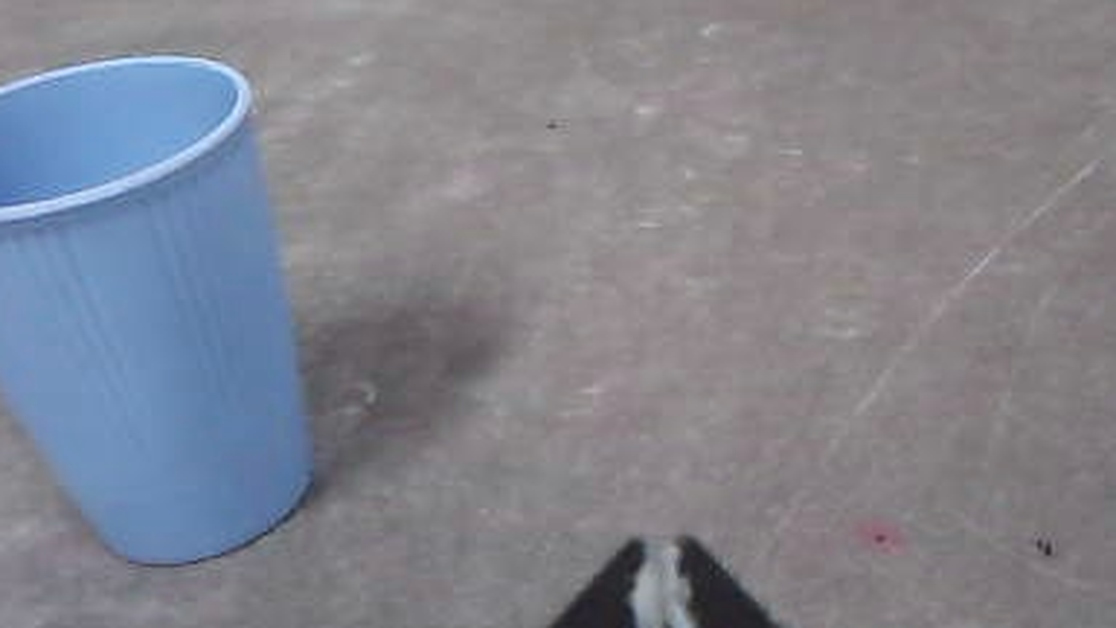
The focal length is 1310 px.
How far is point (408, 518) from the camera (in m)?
0.329
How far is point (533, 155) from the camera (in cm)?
49.7
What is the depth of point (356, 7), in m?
0.664
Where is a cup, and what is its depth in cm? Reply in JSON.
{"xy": [103, 303], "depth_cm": 25.1}
